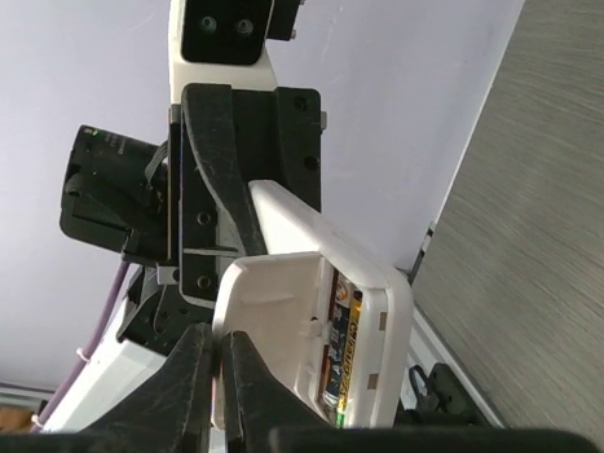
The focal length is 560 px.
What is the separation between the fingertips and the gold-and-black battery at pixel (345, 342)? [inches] Roughly 1.3 in.
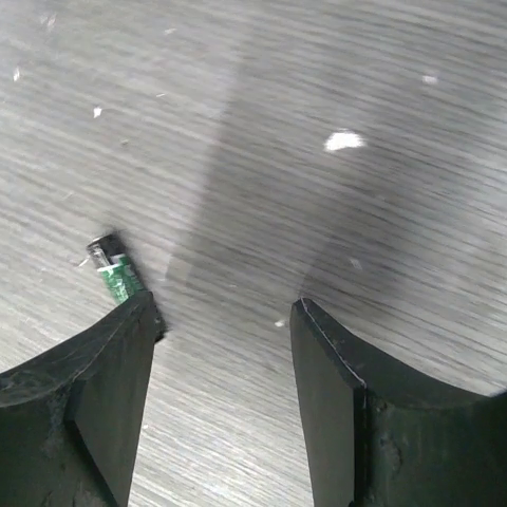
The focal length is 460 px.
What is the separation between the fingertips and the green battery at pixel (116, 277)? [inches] Roughly 1.7 in.
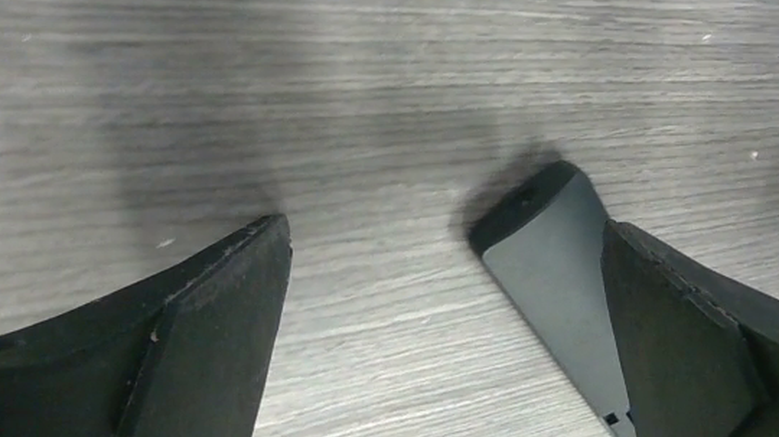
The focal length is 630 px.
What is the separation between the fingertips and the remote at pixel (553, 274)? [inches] Roughly 1.7 in.
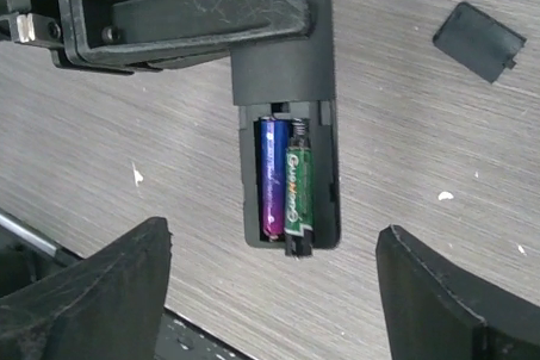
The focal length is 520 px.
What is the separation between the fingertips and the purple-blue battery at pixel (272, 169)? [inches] Roughly 1.8 in.
